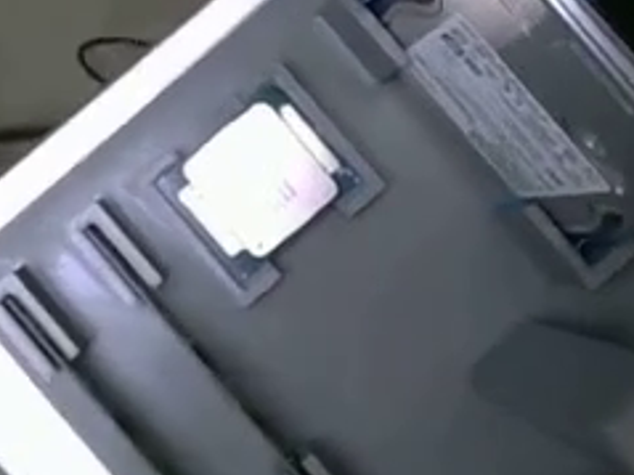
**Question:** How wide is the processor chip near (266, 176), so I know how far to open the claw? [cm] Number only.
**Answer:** 5.3

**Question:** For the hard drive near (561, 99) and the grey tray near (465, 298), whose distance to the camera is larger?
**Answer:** grey tray

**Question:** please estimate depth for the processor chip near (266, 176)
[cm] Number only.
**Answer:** 35.6

